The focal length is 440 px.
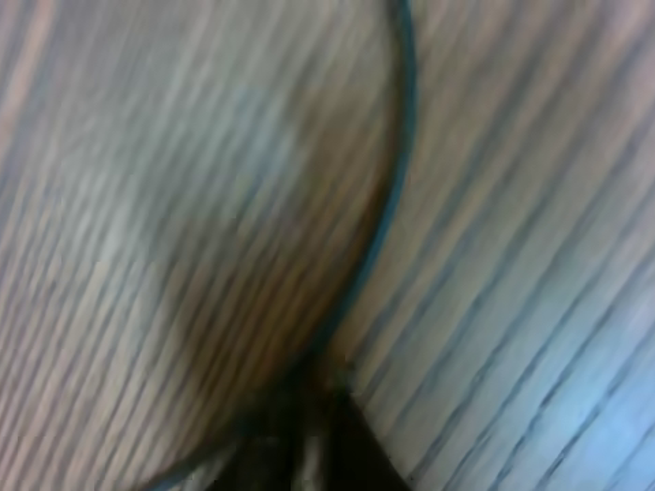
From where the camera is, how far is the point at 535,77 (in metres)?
0.087

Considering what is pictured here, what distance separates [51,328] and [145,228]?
35mm

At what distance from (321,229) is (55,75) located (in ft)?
0.220

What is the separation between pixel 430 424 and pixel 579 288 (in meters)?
0.044

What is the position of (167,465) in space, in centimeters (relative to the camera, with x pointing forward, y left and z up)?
(10.9, 4.0, -5.5)

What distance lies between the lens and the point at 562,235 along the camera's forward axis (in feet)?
0.303

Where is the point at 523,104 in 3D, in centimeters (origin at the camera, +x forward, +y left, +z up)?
(8.8, -3.9, 2.8)

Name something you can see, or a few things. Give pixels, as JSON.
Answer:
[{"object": "cable", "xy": [385, 205]}]

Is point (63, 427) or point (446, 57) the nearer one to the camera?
point (446, 57)

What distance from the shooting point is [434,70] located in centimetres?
8.9

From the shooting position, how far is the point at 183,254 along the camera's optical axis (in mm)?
99

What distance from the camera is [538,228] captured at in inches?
3.64

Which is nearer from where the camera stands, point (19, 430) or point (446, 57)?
point (446, 57)

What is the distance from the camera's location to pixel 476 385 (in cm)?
9.9

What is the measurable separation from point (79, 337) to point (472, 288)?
0.092m

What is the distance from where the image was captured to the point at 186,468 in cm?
10.9

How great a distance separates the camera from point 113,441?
0.109 m
